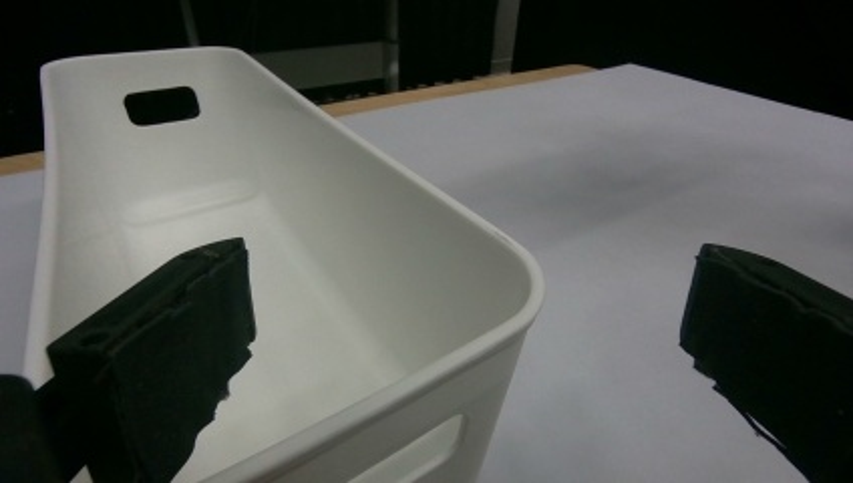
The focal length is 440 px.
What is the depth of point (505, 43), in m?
2.494
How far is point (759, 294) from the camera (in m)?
0.063
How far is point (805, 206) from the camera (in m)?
0.328
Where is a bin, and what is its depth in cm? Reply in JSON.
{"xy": [302, 262], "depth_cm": 24.7}
